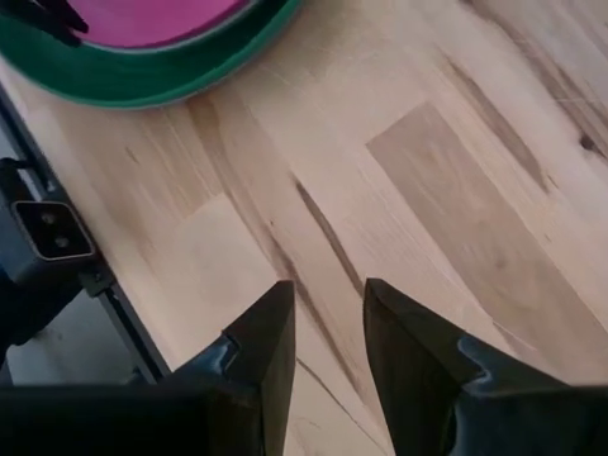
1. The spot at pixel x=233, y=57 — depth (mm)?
229 millimetres.
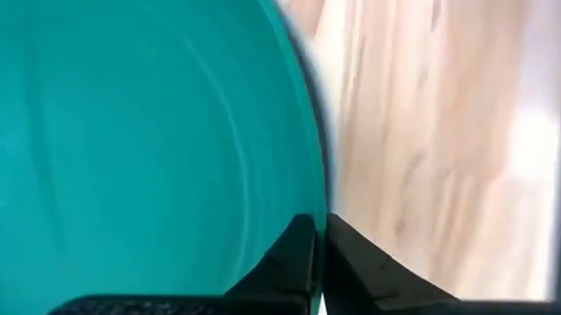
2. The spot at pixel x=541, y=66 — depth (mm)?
146 millimetres.
